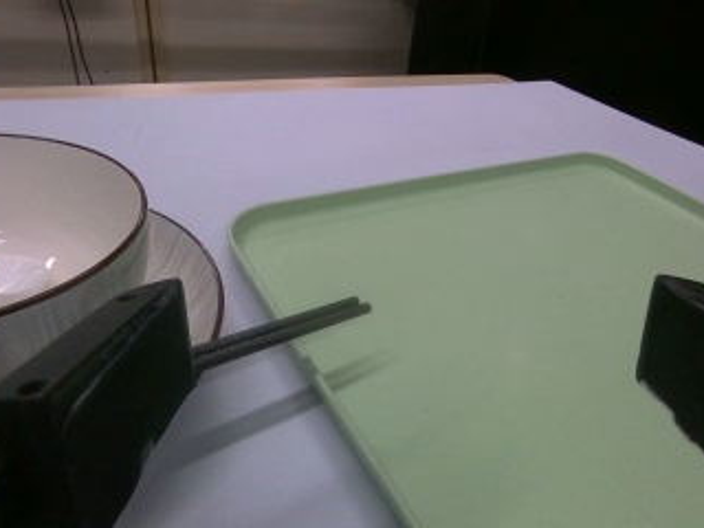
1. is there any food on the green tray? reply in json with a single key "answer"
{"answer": "no"}
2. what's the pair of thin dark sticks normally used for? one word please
eating
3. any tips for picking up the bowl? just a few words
grip the rim gently, it may chip
4. Which object lies further away from the lens, the tray near (518, 309) or the chopsticks near (287, 328)?
the tray
5. How far off is the bowl near (14, 221) from whoever took this picture (millimeters)?
194 mm
